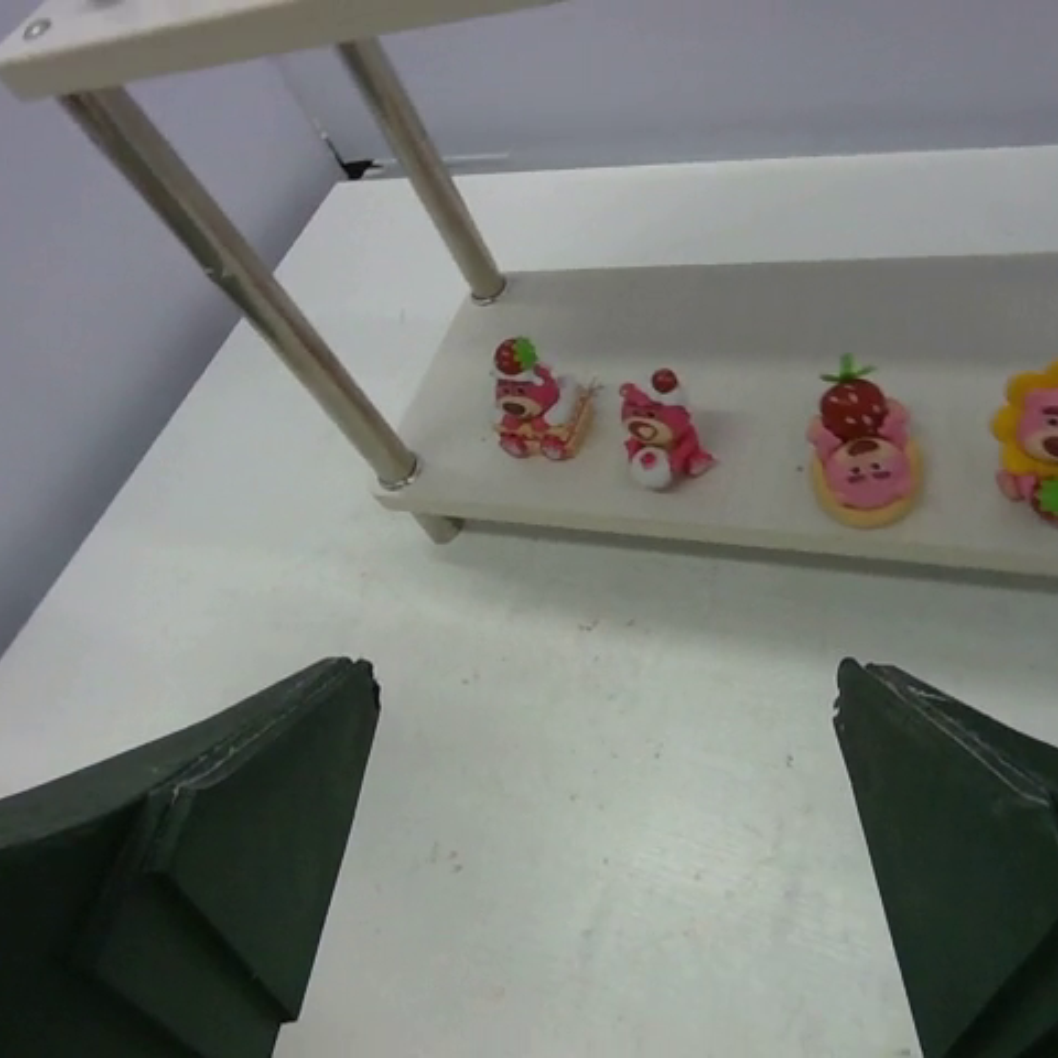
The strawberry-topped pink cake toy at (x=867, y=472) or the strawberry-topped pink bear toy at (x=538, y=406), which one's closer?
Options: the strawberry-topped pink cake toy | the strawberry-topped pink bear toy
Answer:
the strawberry-topped pink cake toy
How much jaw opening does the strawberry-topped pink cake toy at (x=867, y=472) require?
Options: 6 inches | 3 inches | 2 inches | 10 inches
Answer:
2 inches
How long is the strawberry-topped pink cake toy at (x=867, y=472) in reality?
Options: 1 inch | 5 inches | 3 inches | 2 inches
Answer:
3 inches
